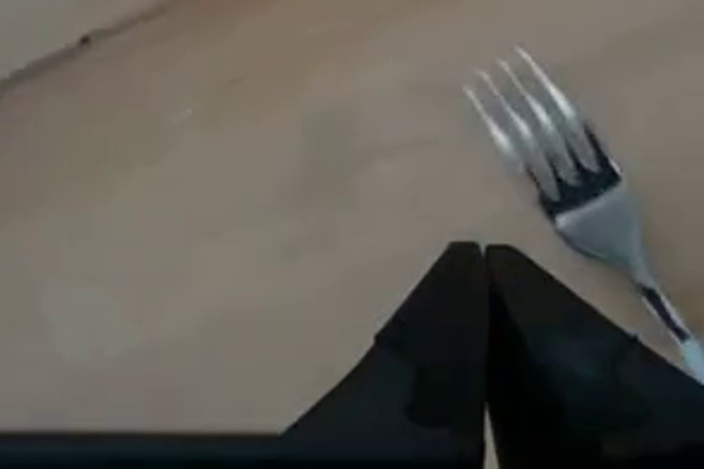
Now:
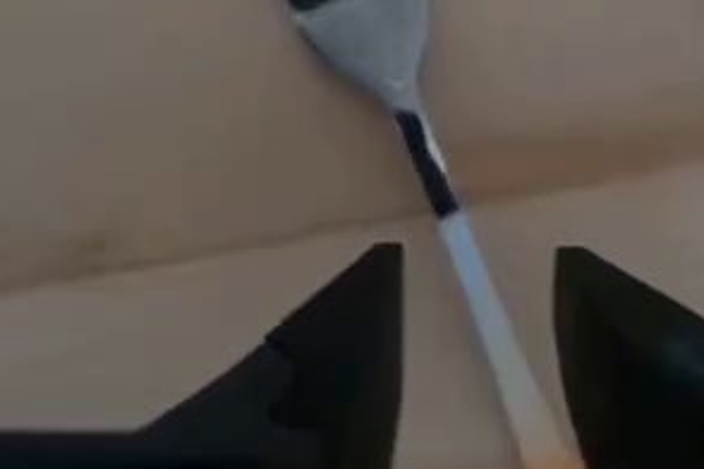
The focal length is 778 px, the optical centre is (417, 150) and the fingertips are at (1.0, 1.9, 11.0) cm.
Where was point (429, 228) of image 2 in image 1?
[674, 352]
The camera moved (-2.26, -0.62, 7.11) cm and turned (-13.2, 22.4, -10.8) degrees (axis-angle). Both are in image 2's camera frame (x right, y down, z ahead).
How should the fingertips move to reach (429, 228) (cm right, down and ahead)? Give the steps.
Same point in image 1: (674, 352)
Lens distortion: small
Corrected for the turn = (674, 352) rotated by (13.2, -22.4, 10.8) degrees = (336, 176)
Disparity in x = 336 − 429 = -93 px
Pixels from centre = 336 − 417 = -81 px
Depth = (focal length × move right − pixels from centre × move ahead) / disparity = (778 × (-2.26) − (-81) × 7.11) / (-93) = (-1758.28 − (-575.91)) / (-93) = -1182.37 / (-93) = 12.7 cm
Right of the camera = (x − centre x) × depth / focal length = (429 − 417) × 12.7 / 778 = 0.2 cm
Down from the camera = (y − centre y) × depth / focal length = (228 − 150) × 12.7 / 778 = 1.3 cm
From the fingertips = (right, down, depth) − fingertips = (0.2, 1.3, 12.7) − (1.0, 1.9, 11.0) = (-0.8, -0.6, 1.7) cm
Would the fingertips close on that exact spot? no
